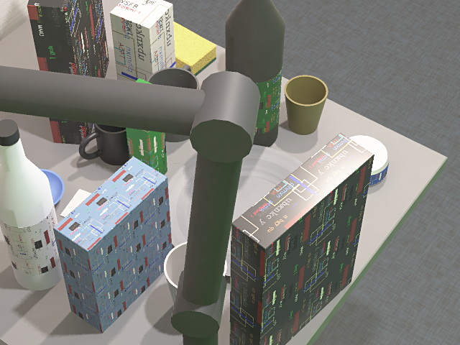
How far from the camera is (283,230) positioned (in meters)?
1.105

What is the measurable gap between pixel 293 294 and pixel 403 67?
5.313ft

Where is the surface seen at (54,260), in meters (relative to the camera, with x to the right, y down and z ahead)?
(-0.247, 0.124, 1.350)

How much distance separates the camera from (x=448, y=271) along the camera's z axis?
2278 mm

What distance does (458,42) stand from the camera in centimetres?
280.6

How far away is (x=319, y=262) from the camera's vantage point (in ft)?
4.092

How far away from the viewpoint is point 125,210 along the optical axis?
1.229 metres

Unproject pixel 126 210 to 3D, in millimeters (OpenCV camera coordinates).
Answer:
(-132, 49, 1230)

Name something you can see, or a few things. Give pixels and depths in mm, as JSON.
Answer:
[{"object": "cup", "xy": [305, 95], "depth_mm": 1585}]

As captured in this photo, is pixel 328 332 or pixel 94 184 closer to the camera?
pixel 94 184

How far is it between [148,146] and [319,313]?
35.1 centimetres

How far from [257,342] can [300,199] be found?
225mm

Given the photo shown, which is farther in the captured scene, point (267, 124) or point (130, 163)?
point (267, 124)

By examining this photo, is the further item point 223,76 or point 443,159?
point 443,159

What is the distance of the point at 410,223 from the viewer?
7.775 ft

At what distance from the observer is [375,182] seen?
4.944ft

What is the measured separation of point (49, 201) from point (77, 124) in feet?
0.913

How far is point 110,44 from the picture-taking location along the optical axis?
1.724 m
